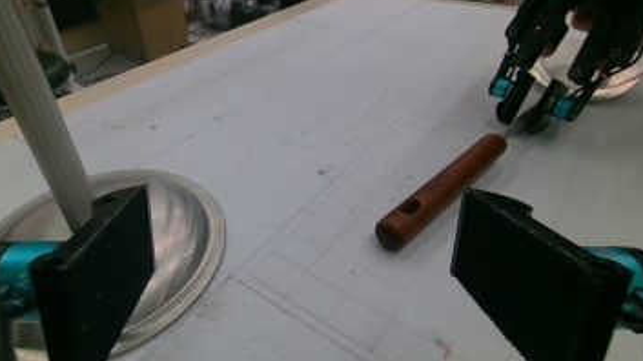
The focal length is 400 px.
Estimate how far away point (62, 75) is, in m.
1.088
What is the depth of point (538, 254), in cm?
7.2
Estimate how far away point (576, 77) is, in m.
0.276
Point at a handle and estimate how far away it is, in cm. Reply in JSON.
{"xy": [445, 190], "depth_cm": 23.2}
